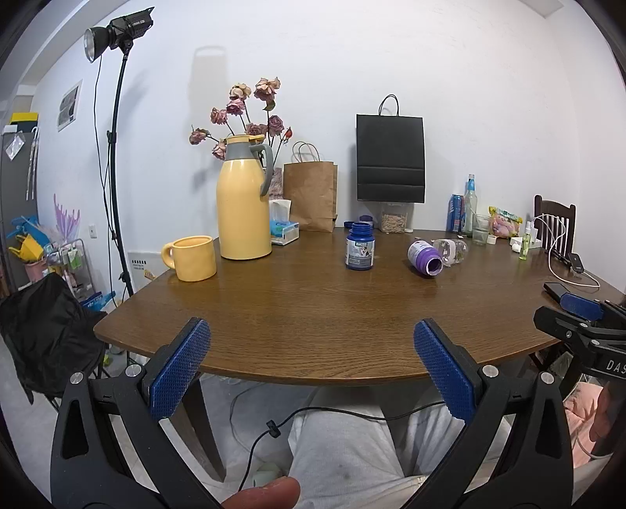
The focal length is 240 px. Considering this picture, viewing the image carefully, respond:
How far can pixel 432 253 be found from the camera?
46.4 centimetres

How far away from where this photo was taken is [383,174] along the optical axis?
803 millimetres

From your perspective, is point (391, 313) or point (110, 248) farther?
point (110, 248)

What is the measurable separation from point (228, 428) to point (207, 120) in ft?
4.297

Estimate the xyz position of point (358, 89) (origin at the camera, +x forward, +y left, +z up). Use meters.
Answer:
(0.816, -0.196, 0.658)

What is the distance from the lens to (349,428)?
27.6cm

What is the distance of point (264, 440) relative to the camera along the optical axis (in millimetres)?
692

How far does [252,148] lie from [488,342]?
612 millimetres

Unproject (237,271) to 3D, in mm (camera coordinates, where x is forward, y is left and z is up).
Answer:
(518, 163, -48)

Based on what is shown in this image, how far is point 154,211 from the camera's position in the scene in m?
1.038

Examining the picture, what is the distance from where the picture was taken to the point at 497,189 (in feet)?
2.868

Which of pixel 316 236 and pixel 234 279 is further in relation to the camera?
pixel 316 236

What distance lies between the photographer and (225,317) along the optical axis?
0.343 meters

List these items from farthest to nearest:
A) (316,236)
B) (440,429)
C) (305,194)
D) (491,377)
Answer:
(305,194) → (316,236) → (440,429) → (491,377)

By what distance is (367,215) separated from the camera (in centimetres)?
97.4

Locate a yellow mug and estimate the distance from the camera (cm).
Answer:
(192, 258), 44.5 cm

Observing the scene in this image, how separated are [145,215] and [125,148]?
41.0 cm

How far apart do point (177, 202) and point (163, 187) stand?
0.394ft
